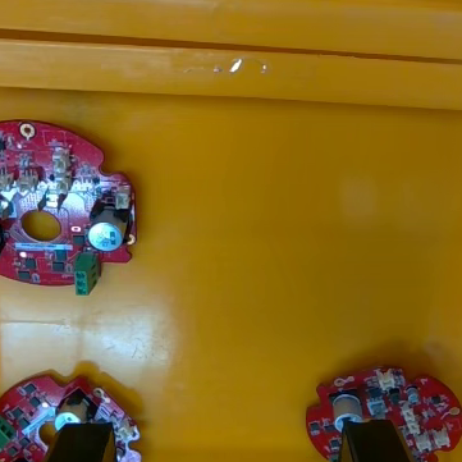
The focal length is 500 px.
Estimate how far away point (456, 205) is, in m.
0.26
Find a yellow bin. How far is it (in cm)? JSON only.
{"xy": [298, 170], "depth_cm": 24.4}
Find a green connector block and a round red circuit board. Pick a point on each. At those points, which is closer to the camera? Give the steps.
Green connector block: pixel (85, 268), depth ~ 24.1 cm
Round red circuit board: pixel (17, 421), depth ~ 28.9 cm
Compare the depths: 24.1 < 28.9
Answer: green connector block
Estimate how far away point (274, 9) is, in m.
0.16
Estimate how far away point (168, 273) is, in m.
0.26
